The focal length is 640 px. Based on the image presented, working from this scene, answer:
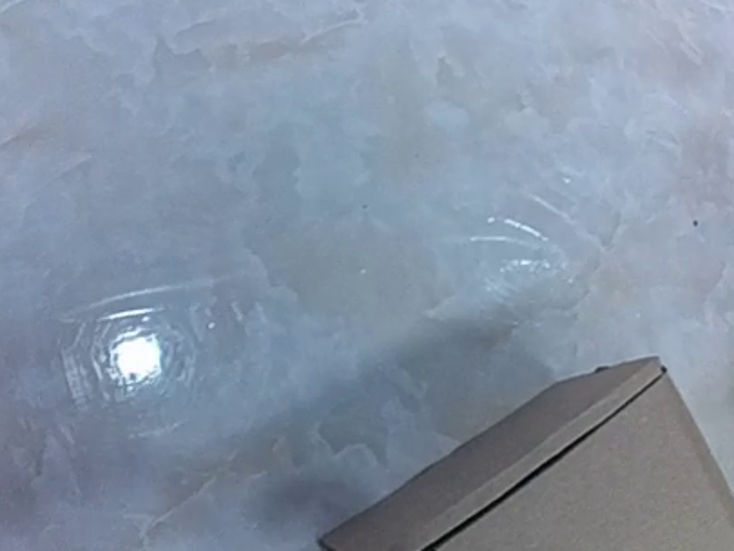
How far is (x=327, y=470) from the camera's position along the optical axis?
7.73 inches

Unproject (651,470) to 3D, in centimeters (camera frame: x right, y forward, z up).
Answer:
(7.3, 15.0, -5.1)

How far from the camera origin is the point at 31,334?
0.18 metres

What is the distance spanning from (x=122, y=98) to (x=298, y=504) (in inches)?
5.90

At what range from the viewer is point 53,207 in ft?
0.65

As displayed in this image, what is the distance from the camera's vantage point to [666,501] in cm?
14.8

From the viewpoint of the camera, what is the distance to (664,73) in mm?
278

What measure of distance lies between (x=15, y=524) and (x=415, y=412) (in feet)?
0.45

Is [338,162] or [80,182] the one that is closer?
[80,182]

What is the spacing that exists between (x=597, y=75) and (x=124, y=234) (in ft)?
0.68

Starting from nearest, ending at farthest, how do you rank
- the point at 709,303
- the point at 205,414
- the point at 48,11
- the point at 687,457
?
the point at 687,457
the point at 205,414
the point at 48,11
the point at 709,303

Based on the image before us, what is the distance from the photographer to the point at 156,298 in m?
0.20

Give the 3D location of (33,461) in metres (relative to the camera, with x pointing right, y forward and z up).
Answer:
(-0.104, 0.175, -0.056)

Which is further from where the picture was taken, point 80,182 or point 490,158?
point 490,158

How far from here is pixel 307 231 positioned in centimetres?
21.5

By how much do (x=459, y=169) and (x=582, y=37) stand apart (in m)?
0.10

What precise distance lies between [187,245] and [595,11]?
217mm

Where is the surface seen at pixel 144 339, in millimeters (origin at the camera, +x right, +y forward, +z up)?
(-70, 194, -20)

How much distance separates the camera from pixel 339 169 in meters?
0.22

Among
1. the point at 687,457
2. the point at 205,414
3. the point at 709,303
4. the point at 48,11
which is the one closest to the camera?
the point at 687,457

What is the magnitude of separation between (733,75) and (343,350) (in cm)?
25.7

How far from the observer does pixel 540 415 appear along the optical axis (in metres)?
0.18
